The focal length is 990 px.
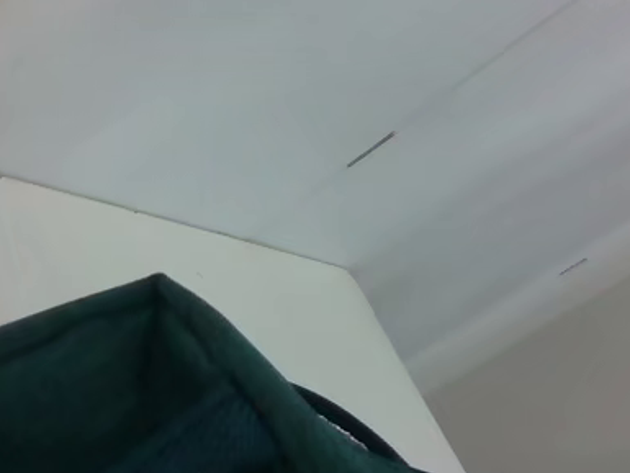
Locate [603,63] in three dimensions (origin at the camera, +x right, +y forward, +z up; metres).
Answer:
(0.224, 0.819, 0.135)

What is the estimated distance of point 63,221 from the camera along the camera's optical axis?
0.577 metres

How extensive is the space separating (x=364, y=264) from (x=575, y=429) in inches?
28.90

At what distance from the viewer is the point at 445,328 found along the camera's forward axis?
1360mm

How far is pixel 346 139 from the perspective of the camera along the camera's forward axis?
72.0 centimetres

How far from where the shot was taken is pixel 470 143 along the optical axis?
83.8 cm

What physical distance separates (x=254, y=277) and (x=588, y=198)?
0.512 metres

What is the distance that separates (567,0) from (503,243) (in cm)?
47.8

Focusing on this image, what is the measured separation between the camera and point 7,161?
53.9 cm

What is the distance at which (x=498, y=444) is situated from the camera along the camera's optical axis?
1.606m

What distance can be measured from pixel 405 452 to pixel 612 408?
82.8cm

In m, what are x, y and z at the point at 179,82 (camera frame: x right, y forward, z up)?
(-0.075, 0.552, 0.085)

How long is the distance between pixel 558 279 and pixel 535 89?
0.646 metres

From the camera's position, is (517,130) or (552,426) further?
(552,426)

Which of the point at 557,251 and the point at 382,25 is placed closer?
the point at 382,25

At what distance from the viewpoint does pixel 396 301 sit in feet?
3.789

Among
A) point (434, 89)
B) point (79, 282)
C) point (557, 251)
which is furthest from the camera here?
point (557, 251)

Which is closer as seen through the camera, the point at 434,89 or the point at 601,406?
the point at 434,89

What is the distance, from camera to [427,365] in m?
1.502

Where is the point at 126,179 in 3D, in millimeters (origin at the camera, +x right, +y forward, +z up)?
(-117, 617, 36)

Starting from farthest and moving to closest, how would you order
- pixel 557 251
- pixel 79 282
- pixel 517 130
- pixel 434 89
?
pixel 557 251, pixel 517 130, pixel 434 89, pixel 79 282

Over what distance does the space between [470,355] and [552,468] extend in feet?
0.703

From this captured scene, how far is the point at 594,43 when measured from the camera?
30.54 inches
